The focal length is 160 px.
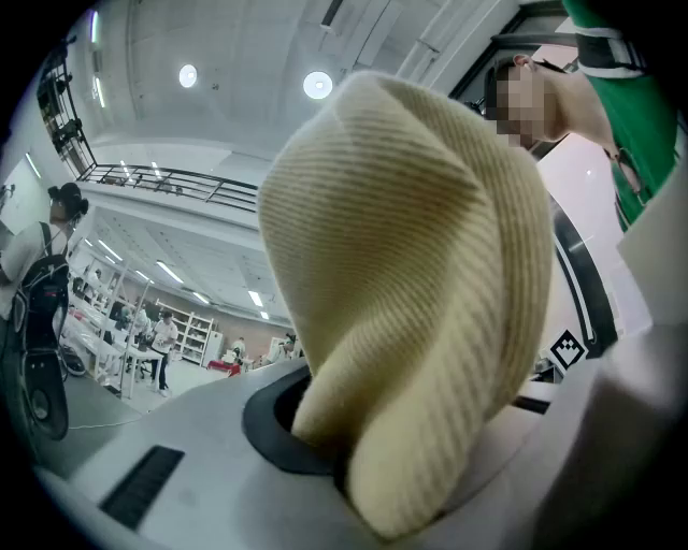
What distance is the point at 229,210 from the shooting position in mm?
1857

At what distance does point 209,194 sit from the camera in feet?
6.846

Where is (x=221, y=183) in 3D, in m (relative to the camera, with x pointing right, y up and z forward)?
(-2.226, 1.631, 2.262)

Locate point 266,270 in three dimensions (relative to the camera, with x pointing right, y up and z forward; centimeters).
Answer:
(-157.0, 7.3, 298.5)

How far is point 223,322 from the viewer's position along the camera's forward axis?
4.787 meters

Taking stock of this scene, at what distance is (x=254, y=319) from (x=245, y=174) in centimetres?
466.3

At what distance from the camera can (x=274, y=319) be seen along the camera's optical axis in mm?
5448

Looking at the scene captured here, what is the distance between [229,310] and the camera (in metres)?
5.052

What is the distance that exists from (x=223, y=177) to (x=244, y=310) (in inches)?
176.42

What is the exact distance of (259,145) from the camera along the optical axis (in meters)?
2.868

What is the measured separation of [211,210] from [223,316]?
15.386ft

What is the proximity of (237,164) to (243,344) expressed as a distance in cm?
531.6

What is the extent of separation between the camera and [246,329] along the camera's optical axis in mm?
5052

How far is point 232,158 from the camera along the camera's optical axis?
274.2cm

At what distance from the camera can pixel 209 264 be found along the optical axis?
2950 millimetres

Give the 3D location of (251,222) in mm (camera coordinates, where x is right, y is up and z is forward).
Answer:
(-1256, 675, 1910)
